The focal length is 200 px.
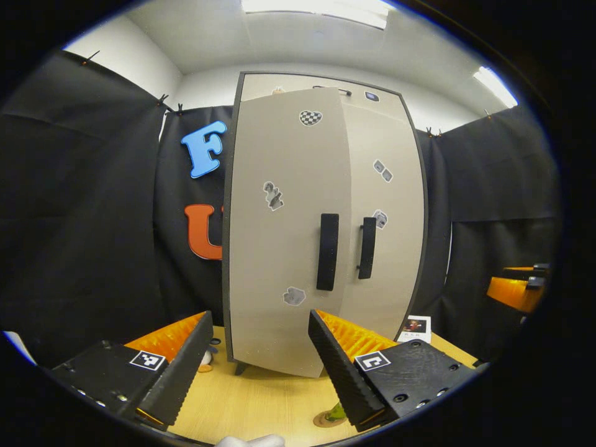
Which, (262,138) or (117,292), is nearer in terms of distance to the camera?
(262,138)

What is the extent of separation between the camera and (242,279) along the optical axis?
0.38 m

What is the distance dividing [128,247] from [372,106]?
1.07 m

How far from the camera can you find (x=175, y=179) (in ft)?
2.83

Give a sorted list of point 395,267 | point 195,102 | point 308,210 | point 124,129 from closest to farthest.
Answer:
point 308,210 < point 395,267 < point 124,129 < point 195,102

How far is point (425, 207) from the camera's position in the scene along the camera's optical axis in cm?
42.2

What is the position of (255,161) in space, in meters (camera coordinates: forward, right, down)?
(0.373, -0.082, -0.141)

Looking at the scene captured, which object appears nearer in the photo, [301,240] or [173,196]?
[301,240]

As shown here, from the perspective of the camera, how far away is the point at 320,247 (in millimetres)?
329

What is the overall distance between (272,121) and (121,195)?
0.70 meters

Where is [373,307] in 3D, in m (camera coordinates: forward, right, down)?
(0.397, 0.182, 0.214)

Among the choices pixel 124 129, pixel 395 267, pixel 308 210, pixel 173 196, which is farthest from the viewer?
pixel 173 196

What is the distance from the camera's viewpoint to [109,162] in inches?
18.50

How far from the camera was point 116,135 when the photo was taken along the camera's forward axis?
0.47 m

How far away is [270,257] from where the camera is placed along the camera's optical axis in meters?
0.37

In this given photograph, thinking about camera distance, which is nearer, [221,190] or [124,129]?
[124,129]

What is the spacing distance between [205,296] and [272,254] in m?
0.80

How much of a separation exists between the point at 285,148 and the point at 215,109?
88.9 cm

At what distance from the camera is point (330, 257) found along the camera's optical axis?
325mm

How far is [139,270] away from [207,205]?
0.50m

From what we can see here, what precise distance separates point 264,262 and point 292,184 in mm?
175

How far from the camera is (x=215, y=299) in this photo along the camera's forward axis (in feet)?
3.02

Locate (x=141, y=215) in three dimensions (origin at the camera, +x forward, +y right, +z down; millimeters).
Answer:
(693, -698, -44)
